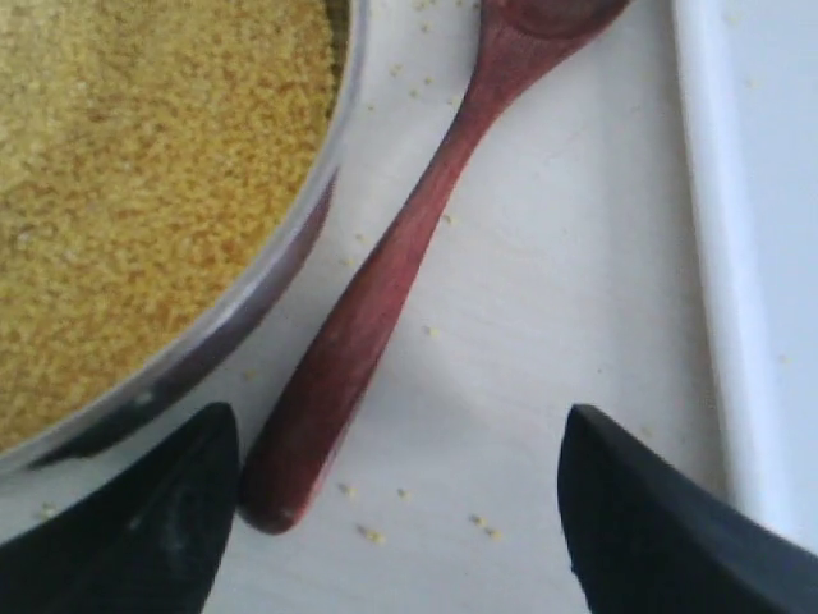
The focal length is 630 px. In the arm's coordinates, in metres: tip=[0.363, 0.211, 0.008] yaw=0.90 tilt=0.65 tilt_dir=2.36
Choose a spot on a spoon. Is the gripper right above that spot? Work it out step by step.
Spoon: pixel (527, 35)
Where the gripper would land: (394, 449)
Error right in the image ≈ 0.034 m
Error up in the image ≈ 0.108 m
Image right, in the arm's axes = (cos(yaw), sin(yaw)) = (cos(0.90), sin(0.90)) = (0.622, 0.783)
Image up, in the arm's axes = (-sin(yaw), cos(yaw)) = (-0.783, 0.622)
Move = error right × image right + error up × image up = 0.034 × (0.622, 0.783) + 0.108 × (-0.783, 0.622) = (-0.063, 0.094) m
New position = tip + move = (0.363, 0.211) + (-0.063, 0.094) = (0.300, 0.305) m
Distance to move = √((-0.063)² + 0.094²) = 0.113 m
Lined up (within 0.02 m)? 0.113 ≥ 0.02, so no
